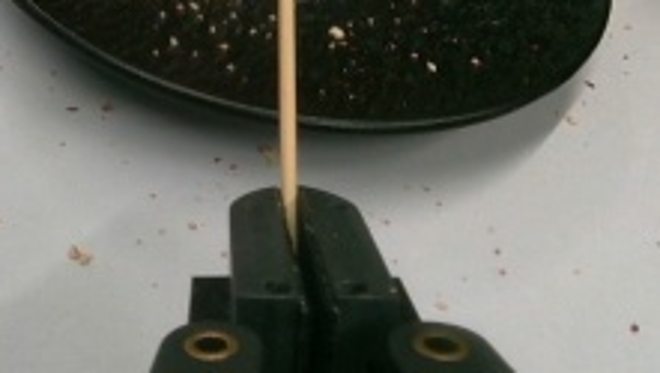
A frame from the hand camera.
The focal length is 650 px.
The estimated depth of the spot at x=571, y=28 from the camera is 208 millimeters.
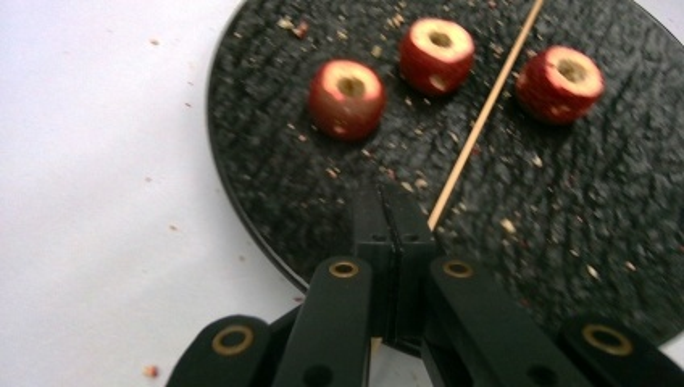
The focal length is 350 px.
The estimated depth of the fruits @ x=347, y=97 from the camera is 125 millimeters.
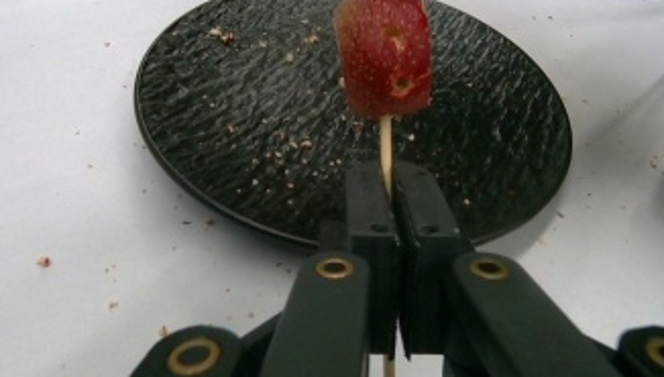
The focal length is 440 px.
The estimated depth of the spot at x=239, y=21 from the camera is 251 millimeters.
